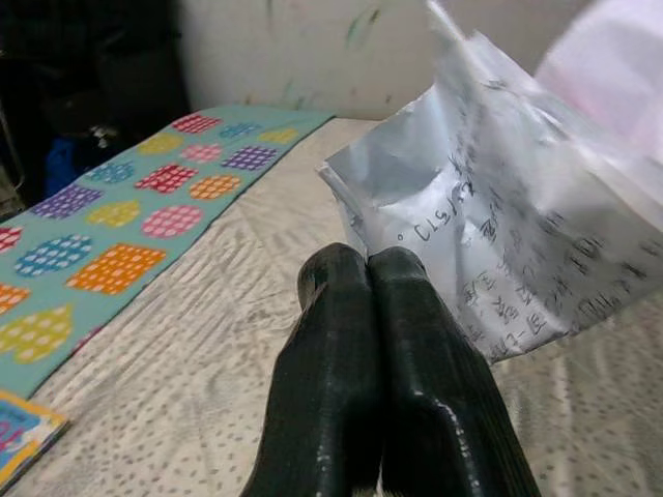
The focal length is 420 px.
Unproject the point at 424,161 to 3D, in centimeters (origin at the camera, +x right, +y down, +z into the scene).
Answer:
(2.7, -2.5, 12.5)

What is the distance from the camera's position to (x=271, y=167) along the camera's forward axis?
3.664 feet

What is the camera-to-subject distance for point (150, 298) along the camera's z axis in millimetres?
719

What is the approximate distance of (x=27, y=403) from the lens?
1.815 ft

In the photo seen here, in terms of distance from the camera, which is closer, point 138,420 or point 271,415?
point 271,415

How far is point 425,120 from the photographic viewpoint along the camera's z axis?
0.402ft

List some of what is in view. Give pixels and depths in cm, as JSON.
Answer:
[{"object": "crumpled paper", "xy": [518, 238], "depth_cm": 10.3}]

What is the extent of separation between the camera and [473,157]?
0.110 m

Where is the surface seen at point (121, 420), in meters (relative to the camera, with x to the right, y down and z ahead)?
(-0.265, 0.220, 0.529)

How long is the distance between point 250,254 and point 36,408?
1.301 ft

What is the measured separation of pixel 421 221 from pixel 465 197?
1.4 centimetres

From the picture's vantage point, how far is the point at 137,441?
503 mm

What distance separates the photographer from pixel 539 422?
1.620 feet

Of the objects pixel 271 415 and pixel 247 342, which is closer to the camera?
pixel 271 415

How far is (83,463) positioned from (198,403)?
0.137 m

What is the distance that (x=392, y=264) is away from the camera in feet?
0.313

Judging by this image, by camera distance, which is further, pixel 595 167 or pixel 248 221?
pixel 248 221

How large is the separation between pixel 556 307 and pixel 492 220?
27 mm
